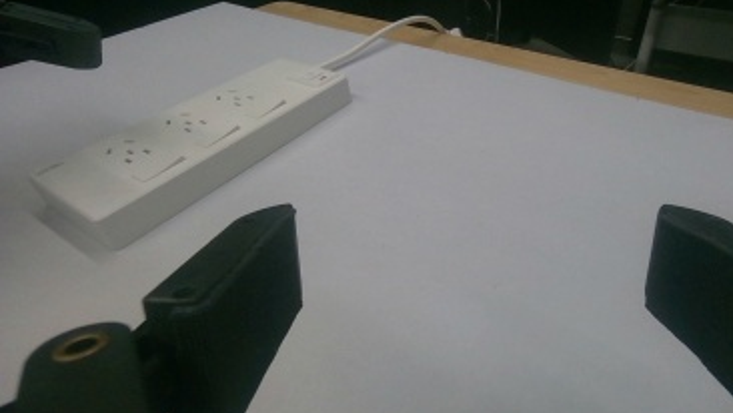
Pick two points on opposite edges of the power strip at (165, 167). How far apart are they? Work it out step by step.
Physical span ~ 21.5 cm
Edges: (64, 216), (345, 82)
Span in pixels = sqrt((345 - 64)**2 + (216 - 82)**2) = 311 px
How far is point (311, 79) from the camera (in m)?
0.371
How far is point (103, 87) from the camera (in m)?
0.423
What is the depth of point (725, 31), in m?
1.435
